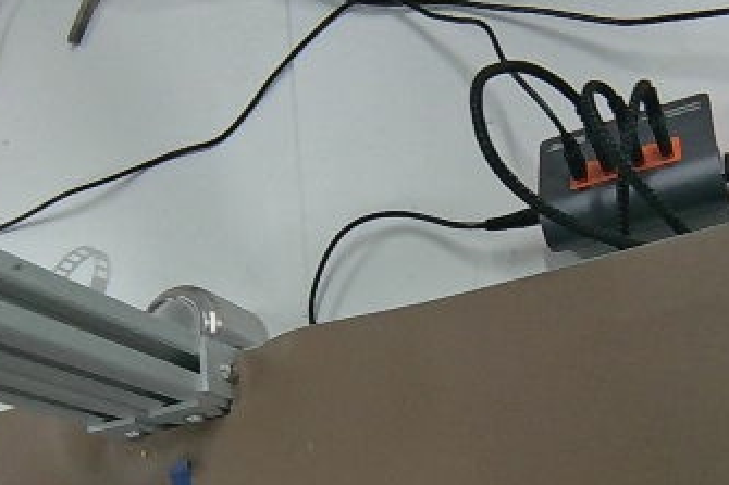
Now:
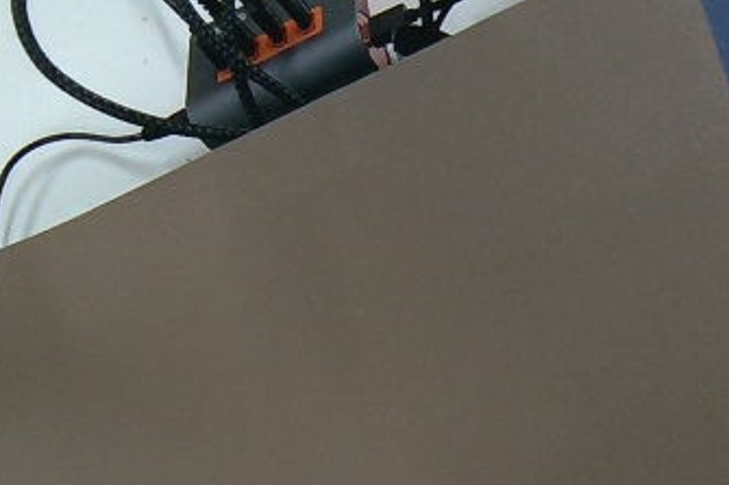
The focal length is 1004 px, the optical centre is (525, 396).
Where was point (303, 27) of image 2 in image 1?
[664, 153]
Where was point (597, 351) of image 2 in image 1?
out of view
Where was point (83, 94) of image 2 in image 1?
[518, 189]
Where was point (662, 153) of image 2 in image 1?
out of view
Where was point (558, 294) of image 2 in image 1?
out of view
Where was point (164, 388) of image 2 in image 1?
[527, 460]
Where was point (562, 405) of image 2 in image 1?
out of view
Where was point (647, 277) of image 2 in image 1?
out of view
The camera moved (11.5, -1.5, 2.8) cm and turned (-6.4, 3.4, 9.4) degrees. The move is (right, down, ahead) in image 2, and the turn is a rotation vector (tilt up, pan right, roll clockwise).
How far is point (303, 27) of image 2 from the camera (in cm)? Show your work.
Same point in image 1: (664, 153)
Lens distortion: small
Corrected for the turn = (664, 153) rotated by (6.4, -3.4, -9.4) degrees = (556, 17)
Parallax in x = 556 − 303 = 253 px
Pixels from centre = 556 − 525 = 31 px
Depth = (focal length × move right − pixels from centre × move ahead) / parallax = (1004 × 11.5 − 31 × 2.8) / 253 = (11546 − 86.8) / 253 = 11459.2 / 253 = 45.3 cm
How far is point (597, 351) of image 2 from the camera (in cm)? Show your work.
Same point in image 1: out of view, so can't triangulate
Depth ≈ 33.1 cm
